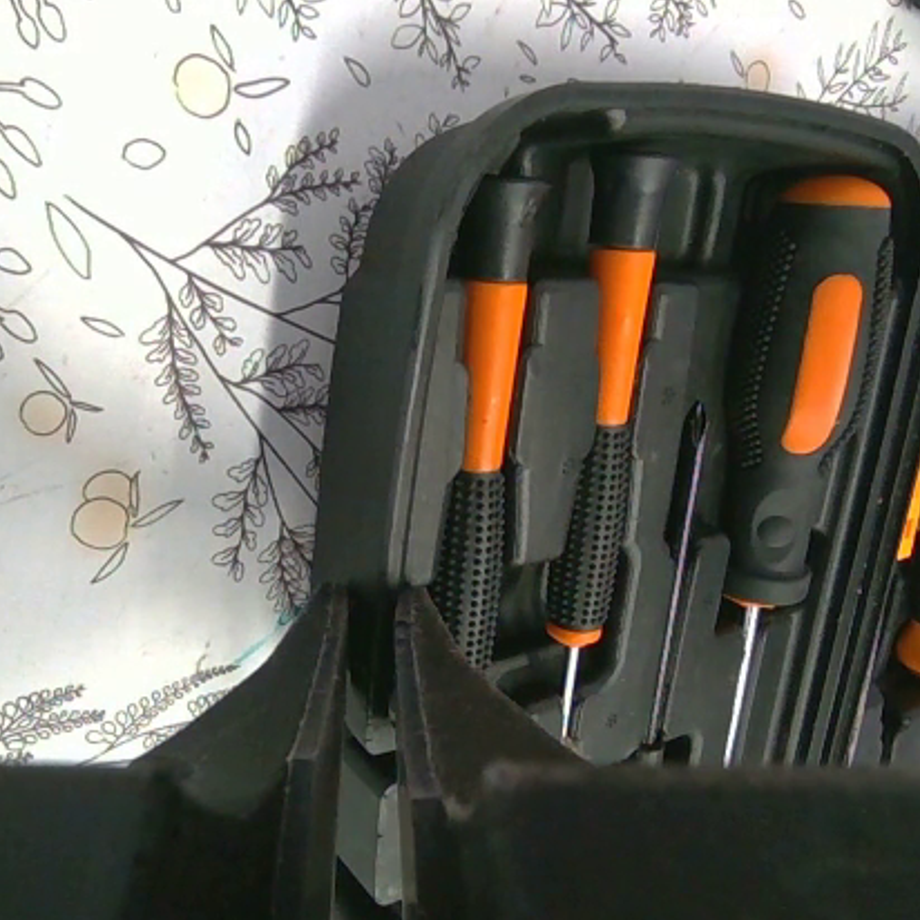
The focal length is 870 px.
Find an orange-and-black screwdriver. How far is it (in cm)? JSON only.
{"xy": [630, 190], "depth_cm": 14.8}
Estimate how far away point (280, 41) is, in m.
0.134
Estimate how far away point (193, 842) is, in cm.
3.8
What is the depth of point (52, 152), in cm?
12.1
